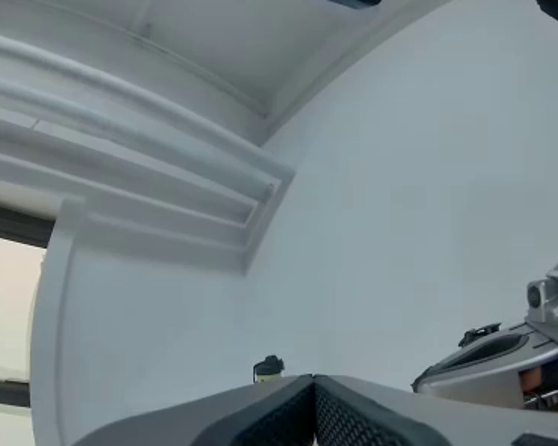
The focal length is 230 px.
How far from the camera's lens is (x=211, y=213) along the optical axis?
1470 mm

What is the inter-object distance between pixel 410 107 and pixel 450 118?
0.190 meters

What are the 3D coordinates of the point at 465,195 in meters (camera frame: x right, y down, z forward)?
(0.568, -0.107, 0.567)

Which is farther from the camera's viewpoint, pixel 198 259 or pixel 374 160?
pixel 198 259

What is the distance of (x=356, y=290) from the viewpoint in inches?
30.46

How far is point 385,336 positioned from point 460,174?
60.0cm

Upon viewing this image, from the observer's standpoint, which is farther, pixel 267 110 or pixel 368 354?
pixel 267 110

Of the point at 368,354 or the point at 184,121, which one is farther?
the point at 184,121

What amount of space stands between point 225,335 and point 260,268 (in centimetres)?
42.2

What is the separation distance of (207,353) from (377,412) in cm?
123.9

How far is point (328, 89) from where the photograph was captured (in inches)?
52.15

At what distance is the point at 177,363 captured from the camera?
0.947 m

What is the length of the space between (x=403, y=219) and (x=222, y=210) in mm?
1149

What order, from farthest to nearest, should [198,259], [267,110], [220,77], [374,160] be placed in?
[267,110] → [220,77] → [198,259] → [374,160]

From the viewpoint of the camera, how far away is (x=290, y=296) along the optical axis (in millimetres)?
1038

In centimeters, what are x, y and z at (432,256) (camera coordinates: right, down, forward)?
(47.0, 9.5, 59.7)

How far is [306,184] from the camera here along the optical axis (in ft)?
3.896

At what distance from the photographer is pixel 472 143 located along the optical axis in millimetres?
584

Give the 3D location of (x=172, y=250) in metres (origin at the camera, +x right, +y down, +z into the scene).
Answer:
(-0.579, 0.139, 1.204)

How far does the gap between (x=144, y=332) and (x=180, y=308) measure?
21.5cm

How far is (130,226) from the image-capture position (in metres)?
1.111

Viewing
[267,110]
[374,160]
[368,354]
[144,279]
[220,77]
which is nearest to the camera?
[368,354]

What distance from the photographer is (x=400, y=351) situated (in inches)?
22.57
